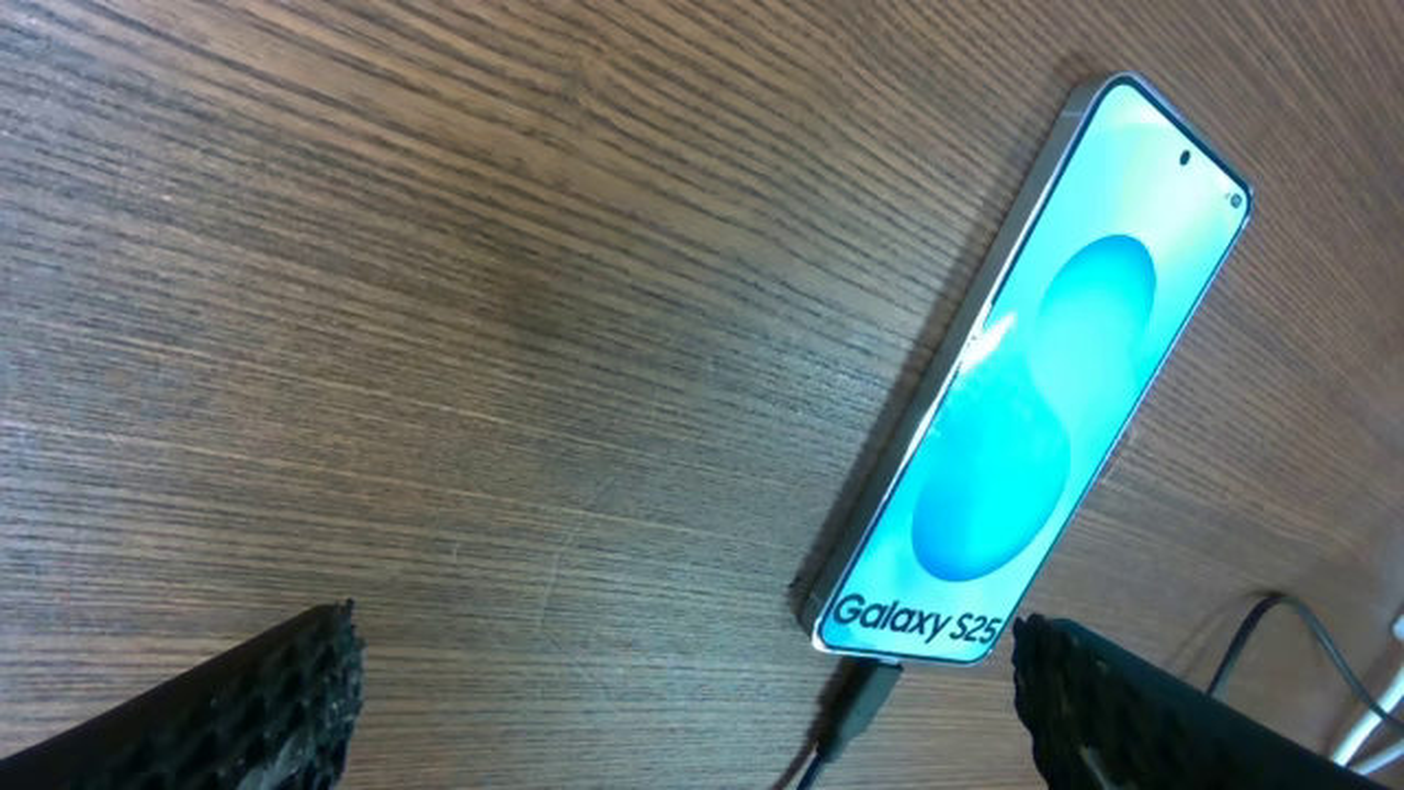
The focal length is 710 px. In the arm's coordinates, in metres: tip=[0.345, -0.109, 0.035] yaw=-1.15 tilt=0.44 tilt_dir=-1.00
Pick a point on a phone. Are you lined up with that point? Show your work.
Phone: pixel (1133, 205)
Spot straight below the gripper: (590, 481)
Gap right in the picture ≈ 0.126 m
Gap up in the picture ≈ 0.047 m
Picture right, in the arm's axes = (cos(yaw), sin(yaw)) = (cos(-1.15), sin(-1.15)) = (0.408, -0.913)
Picture up, in the arm's axes = (-sin(yaw), cos(yaw)) = (0.913, 0.408)
Move = gap right × picture right + gap up × picture up = 0.126 × (0.408, -0.913) + 0.047 × (0.913, 0.408) = (0.094, -0.096) m
New position = tip + move = (0.345, -0.109) + (0.094, -0.096) = (0.439, -0.205) m
Length of the move = √(0.094² + (-0.096)²) = 0.134 m
Lined up (within 0.02 m)? 0.134 ≥ 0.02, so no
